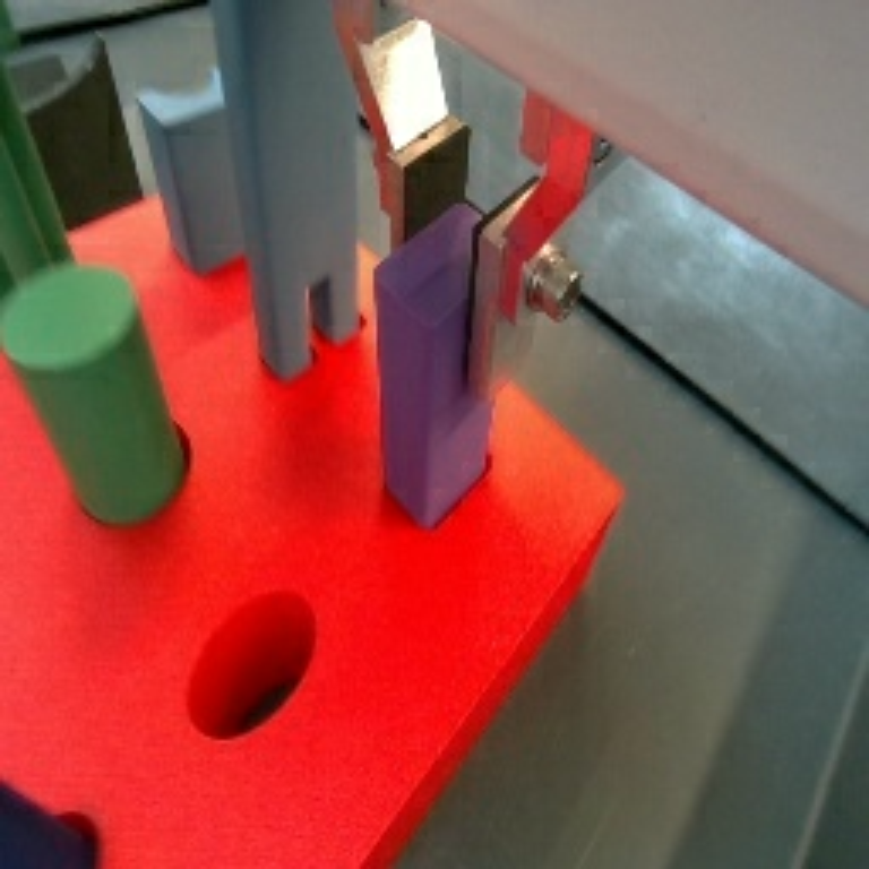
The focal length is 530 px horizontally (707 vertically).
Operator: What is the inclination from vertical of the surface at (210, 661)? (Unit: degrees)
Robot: 7 degrees.
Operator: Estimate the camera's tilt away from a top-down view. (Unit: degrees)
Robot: 43 degrees.
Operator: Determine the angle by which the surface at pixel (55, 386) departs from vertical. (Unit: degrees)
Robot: 1 degree.
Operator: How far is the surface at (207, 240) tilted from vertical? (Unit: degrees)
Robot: 0 degrees.
